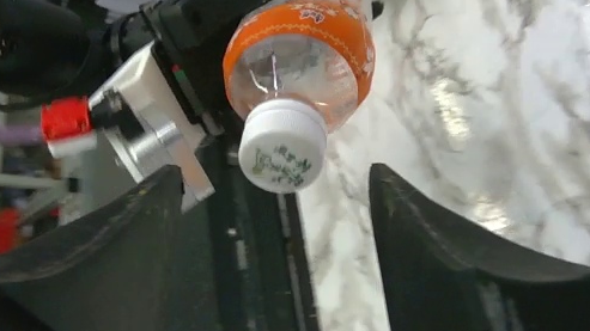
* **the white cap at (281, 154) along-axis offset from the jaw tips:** 0.01 m.
